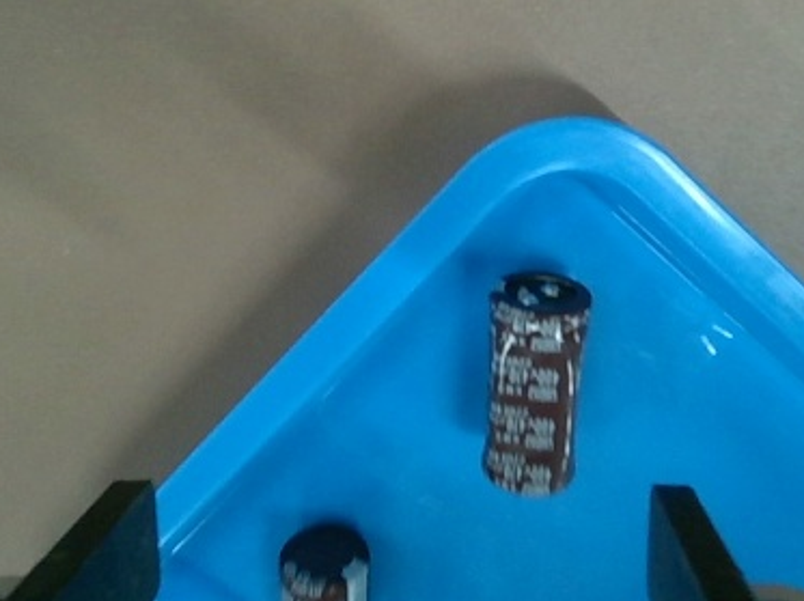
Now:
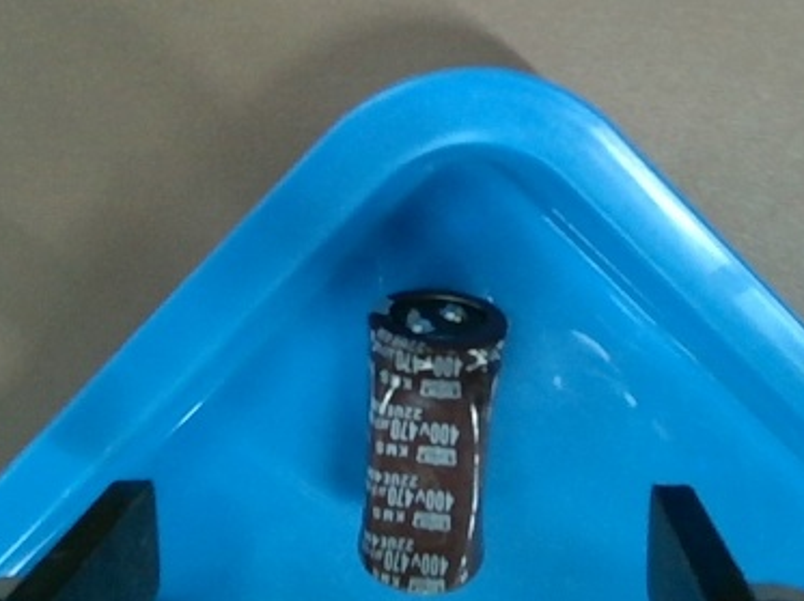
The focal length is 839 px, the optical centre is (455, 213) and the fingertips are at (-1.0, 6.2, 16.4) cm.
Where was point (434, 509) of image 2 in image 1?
[540, 433]
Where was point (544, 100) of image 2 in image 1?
[618, 138]
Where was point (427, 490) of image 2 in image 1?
[536, 419]
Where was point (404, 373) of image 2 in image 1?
[518, 334]
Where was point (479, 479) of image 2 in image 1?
[572, 412]
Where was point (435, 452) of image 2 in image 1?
[541, 392]
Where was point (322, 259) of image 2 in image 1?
[455, 258]
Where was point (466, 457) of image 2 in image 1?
[564, 396]
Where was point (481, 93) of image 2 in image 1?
[572, 135]
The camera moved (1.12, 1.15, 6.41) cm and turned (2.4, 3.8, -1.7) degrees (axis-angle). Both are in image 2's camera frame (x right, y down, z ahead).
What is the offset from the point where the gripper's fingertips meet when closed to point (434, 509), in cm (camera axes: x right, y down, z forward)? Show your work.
In image 1: (540, 433)
Lens distortion: small
Corrected for the turn = (540, 433) rotated by (-2.4, -3.8, 1.7) degrees = (478, 472)
Parallax in x = 478 − 434 = 44 px
Pixels from centre = 478 − 455 = 23 px
Depth = (focal length × move right − pixels from centre × move ahead) ÷ parallax = (839 × 1.12 − 23 × 6.41) ÷ 44 = (939.68 − 147.43) ÷ 44 = 792.25 ÷ 44 = 18.0 cm
Right of the camera = (x − centre x) × depth ÷ focal length = (434 − 455) × 18.0 ÷ 839 = -0.5 cm
Down from the camera = (y − centre y) × depth ÷ focal length = (509 − 213) × 18.0 ÷ 839 = 6.4 cm
From the fingertips = (right, down, depth) − fingertips = (-0.5, 6.4, 18.0) − (-1.0, 6.2, 16.4) = (0.5, 0.2, 1.6) cm
Between the fingers? no
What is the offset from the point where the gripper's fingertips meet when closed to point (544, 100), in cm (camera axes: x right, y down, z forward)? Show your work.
In image 1: (618, 138)
Lens distortion: small
Corrected for the turn = (618, 138) rotated by (-2.4, -3.8, 1.7) degrees = (562, 178)
Parallax in y = 178 − 100 = 78 px
Pixels from centre = 178 − 213 = -35 px
Depth = (focal length × move down − pixels from centre × move ahead) ÷ parallax = (839 × 1.15 − (-35) × 6.41) ÷ 78 = (964.85 − (-224.35)) ÷ 78 = 1189.2 ÷ 78 = 15.2 cm
Right of the camera = (x − centre x) × depth ÷ focal length = (544 − 455) × 15.2 ÷ 839 = 1.6 cm
Down from the camera = (y − centre y) × depth ÷ focal length = (100 − 213) × 15.2 ÷ 839 = -2.0 cm
From the fingertips = (right, down, depth) − fingertips = (1.6, -2.0, 15.2) − (-1.0, 6.2, 16.4) = (2.6, -8.2, -1.2) cm
Between the fingers? no
